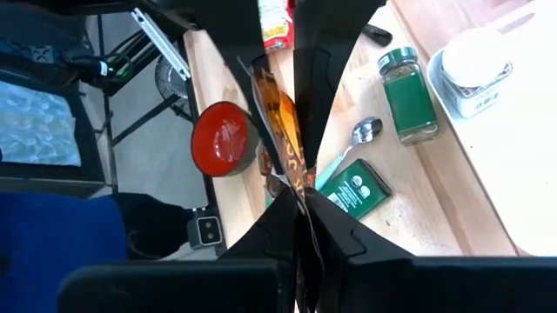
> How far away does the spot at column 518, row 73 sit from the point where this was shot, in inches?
approximately 11.6 inches
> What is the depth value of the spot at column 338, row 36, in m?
approximately 0.099 metres
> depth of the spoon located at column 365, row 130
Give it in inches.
approximately 14.3 inches
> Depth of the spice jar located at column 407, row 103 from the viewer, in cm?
approximately 30.9 centimetres
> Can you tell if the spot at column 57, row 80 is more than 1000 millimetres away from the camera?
no
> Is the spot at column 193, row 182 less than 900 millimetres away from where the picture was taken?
no
